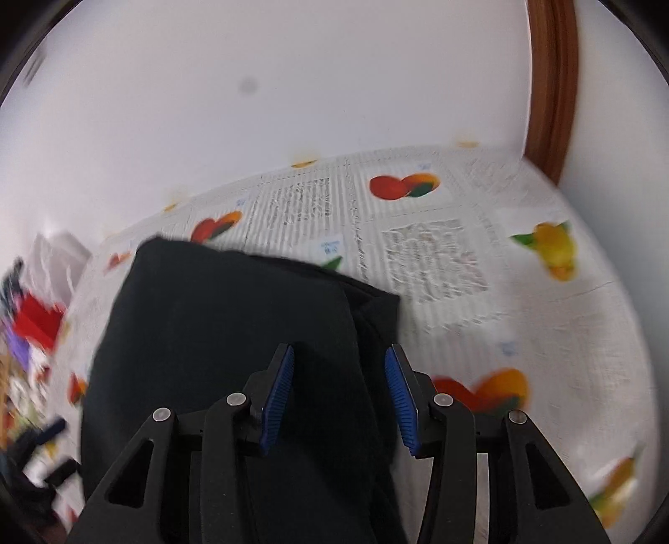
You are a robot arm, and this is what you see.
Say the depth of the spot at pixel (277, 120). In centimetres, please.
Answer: ~28.3 cm
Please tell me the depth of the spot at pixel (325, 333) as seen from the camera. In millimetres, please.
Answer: ~129 mm
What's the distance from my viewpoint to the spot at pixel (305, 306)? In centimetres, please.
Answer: ~14.0 cm
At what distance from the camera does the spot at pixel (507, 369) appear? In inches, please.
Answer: ~5.6 in
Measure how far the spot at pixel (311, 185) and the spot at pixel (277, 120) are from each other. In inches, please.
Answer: ~4.2 in
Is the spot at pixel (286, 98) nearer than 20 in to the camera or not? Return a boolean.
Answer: true
